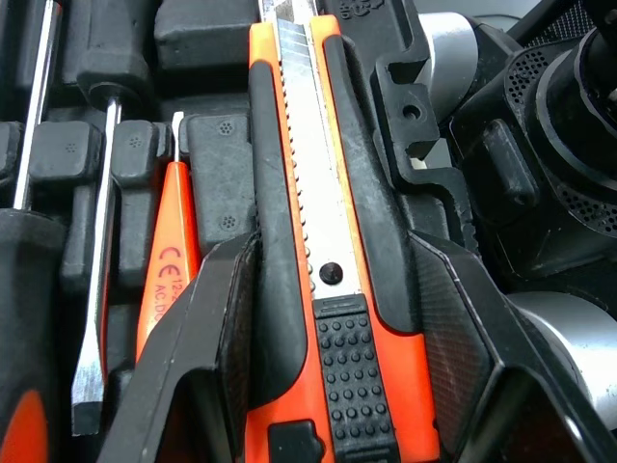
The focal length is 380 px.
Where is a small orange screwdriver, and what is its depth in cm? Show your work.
Pixel: (174, 258)
Edges: (154, 235), (197, 242)
Size in the image = √((197 - 154)² + (242 - 235)²) = 44 px
Physical size ≈ 1.1 cm
Depth = focal length × physical size / size in the image = 380 × 1.1 / 44 = 9.5 cm
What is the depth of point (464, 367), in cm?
6.6
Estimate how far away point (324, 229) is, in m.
0.10
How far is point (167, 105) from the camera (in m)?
0.13
